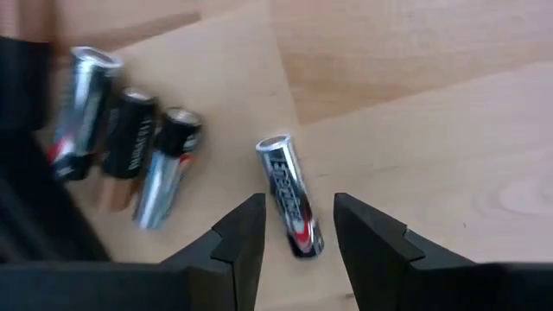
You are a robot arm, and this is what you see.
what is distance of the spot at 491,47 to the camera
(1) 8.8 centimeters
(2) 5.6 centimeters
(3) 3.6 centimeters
1
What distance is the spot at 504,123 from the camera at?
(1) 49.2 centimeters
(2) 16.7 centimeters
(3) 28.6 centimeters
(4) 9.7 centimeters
4
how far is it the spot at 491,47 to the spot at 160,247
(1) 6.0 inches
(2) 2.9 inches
1
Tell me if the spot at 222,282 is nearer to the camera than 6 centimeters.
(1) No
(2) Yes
2
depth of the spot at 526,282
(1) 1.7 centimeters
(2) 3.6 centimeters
2
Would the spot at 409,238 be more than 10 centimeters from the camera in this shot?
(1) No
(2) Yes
1
